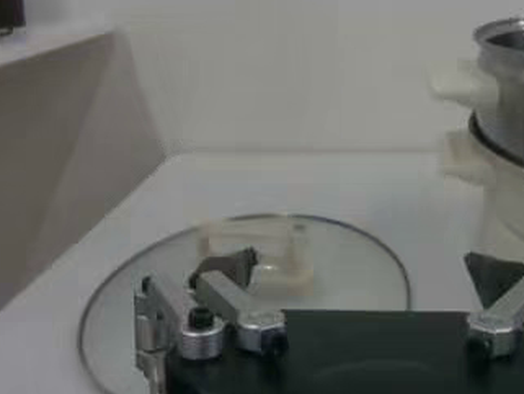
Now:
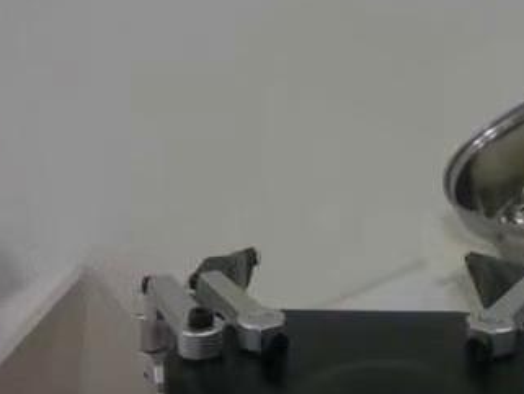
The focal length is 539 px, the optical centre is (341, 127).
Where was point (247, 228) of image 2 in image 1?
[274, 49]
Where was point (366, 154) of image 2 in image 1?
[408, 25]
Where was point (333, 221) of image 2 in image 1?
[353, 75]
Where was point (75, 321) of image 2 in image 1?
[94, 70]
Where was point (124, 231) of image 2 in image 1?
[165, 6]
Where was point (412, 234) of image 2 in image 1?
[418, 117]
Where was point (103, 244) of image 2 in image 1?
[142, 11]
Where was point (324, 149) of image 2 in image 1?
[372, 5]
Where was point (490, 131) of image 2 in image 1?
out of view
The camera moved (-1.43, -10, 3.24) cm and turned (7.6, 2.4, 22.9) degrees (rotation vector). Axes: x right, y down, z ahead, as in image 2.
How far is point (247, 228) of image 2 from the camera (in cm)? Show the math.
In image 1: (274, 49)
Lens distortion: small
With the camera's turn undone = (274, 49) rotated by (-7.6, -2.4, -22.9) degrees = (241, 155)
Parallax in y = 155 − 228 = -73 px
Pixels from centre = 155 − 127 = 28 px
Depth = (focal length × move down − pixels from centre × move ahead) / parallax = (539 × (-10) − 28 × 3.24) / (-73) = (-5390 − 90.72) / (-73) = -5480.72 / (-73) = 75.1 cm
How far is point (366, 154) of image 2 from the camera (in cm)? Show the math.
In image 1: (408, 25)
Lens distortion: small
With the camera's turn undone = (408, 25) rotated by (-7.6, -2.4, -22.9) degrees = (355, 83)
Parallax in y = 83 − 154 = -71 px
Pixels from centre = 83 − 127 = -44 px
Depth = (focal length × move down − pixels from centre × move ahead) / parallax = (539 × (-10) − (-44) × 3.24) / (-71) = (-5390 − (-142.56)) / (-71) = -5247.44 / (-71) = 73.9 cm
